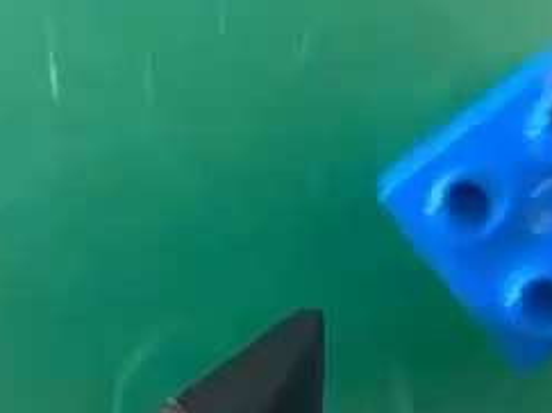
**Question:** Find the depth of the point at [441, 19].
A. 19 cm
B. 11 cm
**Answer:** B

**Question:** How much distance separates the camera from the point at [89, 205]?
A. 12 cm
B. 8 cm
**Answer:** A

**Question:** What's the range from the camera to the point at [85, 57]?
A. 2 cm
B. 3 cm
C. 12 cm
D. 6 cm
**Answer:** C

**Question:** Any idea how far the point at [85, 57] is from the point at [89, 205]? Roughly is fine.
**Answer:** 2 cm

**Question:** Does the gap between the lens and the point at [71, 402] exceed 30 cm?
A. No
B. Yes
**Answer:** A

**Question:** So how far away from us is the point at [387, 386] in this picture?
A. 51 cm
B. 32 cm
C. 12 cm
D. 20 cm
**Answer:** C

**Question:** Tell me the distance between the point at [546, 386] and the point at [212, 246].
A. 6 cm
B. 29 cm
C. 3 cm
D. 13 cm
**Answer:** A

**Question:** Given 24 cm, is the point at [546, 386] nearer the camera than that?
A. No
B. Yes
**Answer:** B

